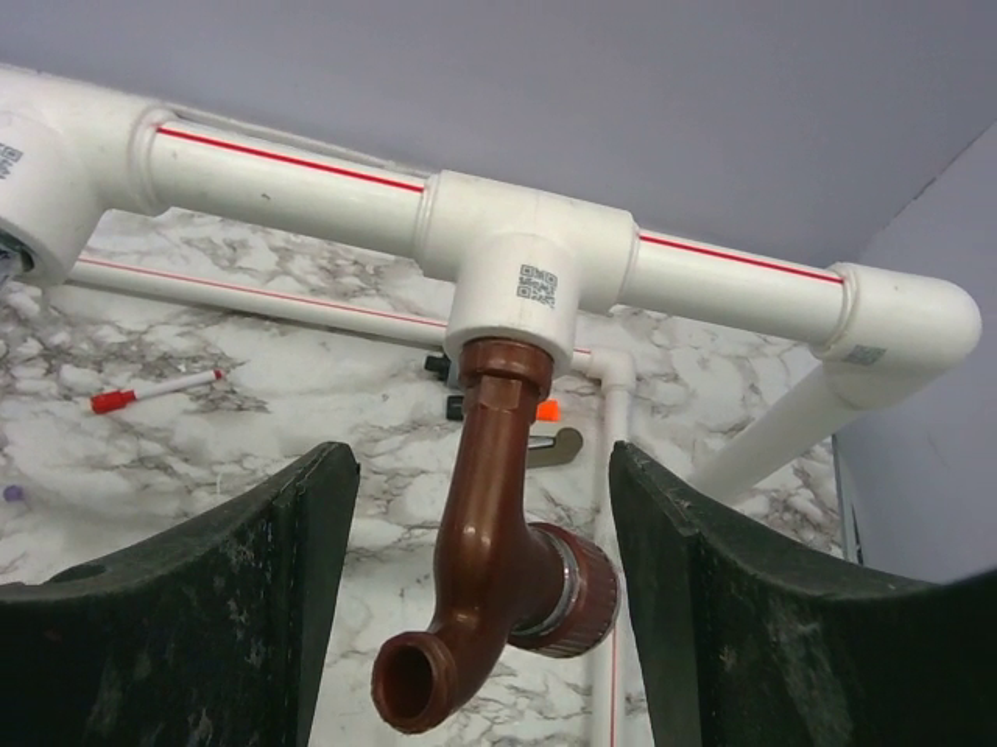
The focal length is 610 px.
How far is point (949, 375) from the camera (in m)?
0.55
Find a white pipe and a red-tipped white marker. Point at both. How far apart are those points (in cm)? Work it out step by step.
White pipe: at (206, 170), depth ~ 17.3 cm
Red-tipped white marker: at (105, 403), depth ~ 51.6 cm
Difference across the image ~ 26.8 cm
Depth difference = 51.6 - 17.3 = 34.3 cm
Distance = sqrt(difference across the image**2 + depth difference**2) = sqrt(26.8**2 + 34.3**2) = 43.5 cm
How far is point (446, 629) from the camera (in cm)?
14.0
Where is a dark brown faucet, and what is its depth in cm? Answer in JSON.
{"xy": [524, 584], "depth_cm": 15.4}
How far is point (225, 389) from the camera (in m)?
0.55
